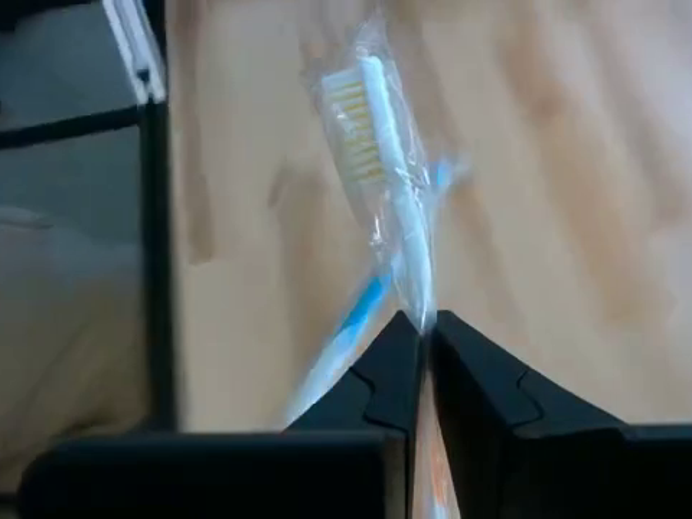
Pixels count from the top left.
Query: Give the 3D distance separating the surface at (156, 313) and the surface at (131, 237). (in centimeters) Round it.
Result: 5 centimetres
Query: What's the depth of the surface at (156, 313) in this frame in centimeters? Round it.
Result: 27 centimetres
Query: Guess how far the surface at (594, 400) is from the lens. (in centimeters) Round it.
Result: 23 centimetres
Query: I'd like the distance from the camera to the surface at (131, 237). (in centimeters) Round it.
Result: 29 centimetres
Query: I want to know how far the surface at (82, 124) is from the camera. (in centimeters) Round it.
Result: 33 centimetres
